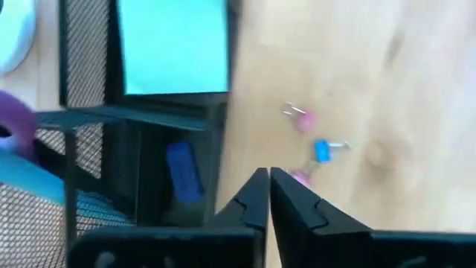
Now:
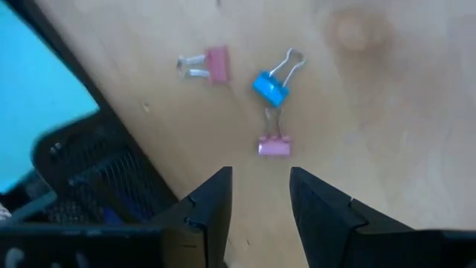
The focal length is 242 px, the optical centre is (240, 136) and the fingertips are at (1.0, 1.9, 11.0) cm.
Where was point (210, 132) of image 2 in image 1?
[272, 149]
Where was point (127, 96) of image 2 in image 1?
[245, 97]
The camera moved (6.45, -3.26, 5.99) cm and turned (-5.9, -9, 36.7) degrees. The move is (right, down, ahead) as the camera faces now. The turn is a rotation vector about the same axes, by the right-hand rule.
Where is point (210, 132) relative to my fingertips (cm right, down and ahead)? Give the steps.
In image 1: (272, 149)
Lens distortion: small
Corrected for the turn = (272, 149) rotated by (5.9, 9, -36.7) degrees = (303, 91)
Shift in x = 303 - 210 = 93 px
Pixels from centre = 303 - 240 = 63 px
Depth = (focal length × move right - pixels from centre × move ahead) / shift = (242 × 6.45 - 63 × 5.99) / 93 = (1560.9 - 377.37) / 93 = 1183.53 / 93 = 12.7 cm
Right of the camera = (x - centre x) × depth / focal length = (210 - 240) × 12.7 / 242 = -1.6 cm
Down from the camera = (y - centre y) × depth / focal length = (132 - 136) × 12.7 / 242 = -0.2 cm
From the fingertips = (right, down, depth) - fingertips = (-1.6, -0.2, 12.7) - (1.0, 1.9, 11.0) = (-2.6, -2.1, 1.7) cm
Between the fingers? no
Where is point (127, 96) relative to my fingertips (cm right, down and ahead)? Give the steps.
In image 1: (245, 97)
Lens distortion: small
Corrected for the turn = (245, 97) rotated by (5.9, 9, -36.7) degrees = (248, 65)
Shift in x = 248 - 127 = 121 px
Pixels from centre = 248 - 240 = 8 px
Depth = (focal length × move right - pixels from centre × move ahead) / shift = (242 × 6.45 - 8 × 5.99) / 121 = (1560.9 - 47.92) / 121 = 1512.98 / 121 = 12.5 cm
Right of the camera = (x - centre x) × depth / focal length = (127 - 240) × 12.5 / 242 = -5.8 cm
Down from the camera = (y - centre y) × depth / focal length = (96 - 136) × 12.5 / 242 = -2.1 cm
From the fingertips = (right, down, depth) - fingertips = (-5.8, -2.1, 12.5) - (1.0, 1.9, 11.0) = (-6.8, -4.0, 1.5) cm
Between the fingers? no
